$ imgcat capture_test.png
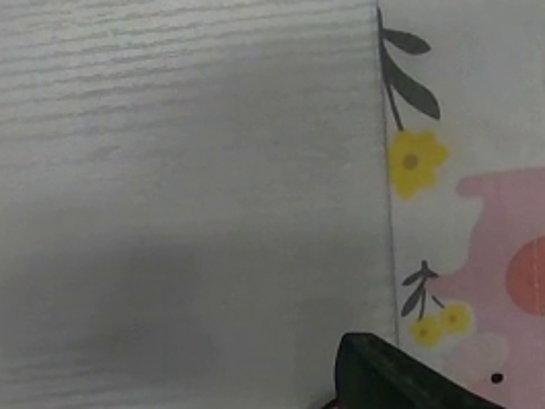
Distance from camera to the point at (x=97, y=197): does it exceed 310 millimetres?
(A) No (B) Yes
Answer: A
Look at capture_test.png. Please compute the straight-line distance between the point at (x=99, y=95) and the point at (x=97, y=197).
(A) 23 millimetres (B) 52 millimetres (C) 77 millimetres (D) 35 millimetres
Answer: A
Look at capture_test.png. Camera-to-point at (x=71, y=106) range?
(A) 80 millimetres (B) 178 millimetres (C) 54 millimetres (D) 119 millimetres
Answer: B
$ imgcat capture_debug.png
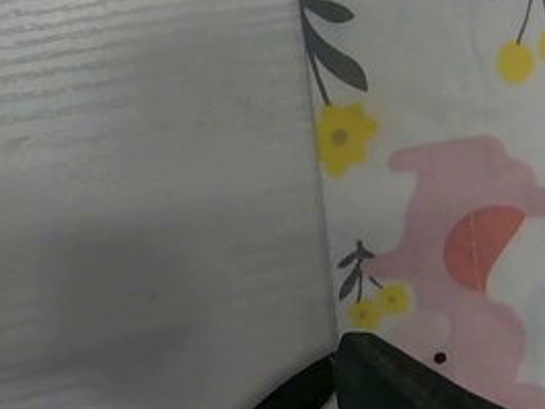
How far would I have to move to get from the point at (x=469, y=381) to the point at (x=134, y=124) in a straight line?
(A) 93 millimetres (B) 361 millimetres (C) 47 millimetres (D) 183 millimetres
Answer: A
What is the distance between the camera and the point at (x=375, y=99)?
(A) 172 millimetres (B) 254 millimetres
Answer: A
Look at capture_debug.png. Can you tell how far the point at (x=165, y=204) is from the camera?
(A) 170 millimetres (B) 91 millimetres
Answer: A
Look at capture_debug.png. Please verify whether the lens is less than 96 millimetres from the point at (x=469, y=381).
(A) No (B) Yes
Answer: A
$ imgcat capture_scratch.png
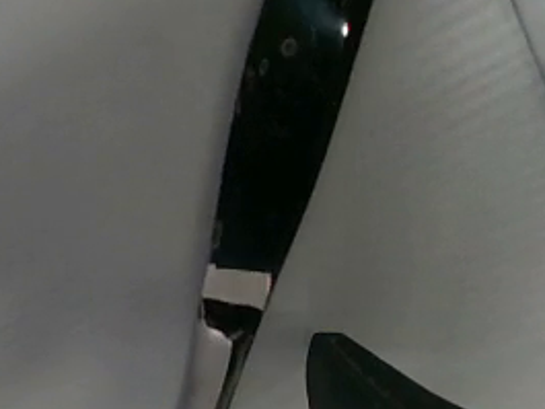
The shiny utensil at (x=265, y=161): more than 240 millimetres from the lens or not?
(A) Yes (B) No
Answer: B
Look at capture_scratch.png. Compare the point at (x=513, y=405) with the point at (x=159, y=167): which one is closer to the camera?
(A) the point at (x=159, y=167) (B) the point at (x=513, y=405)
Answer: A
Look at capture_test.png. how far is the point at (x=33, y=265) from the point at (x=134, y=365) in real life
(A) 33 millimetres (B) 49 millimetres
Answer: A
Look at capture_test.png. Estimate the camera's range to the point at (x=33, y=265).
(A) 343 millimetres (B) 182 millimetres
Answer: B
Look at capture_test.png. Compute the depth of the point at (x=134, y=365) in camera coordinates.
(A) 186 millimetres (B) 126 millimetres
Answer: A
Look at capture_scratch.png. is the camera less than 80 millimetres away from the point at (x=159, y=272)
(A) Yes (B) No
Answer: B
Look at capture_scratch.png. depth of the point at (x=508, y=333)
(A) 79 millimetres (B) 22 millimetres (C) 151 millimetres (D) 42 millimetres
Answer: C
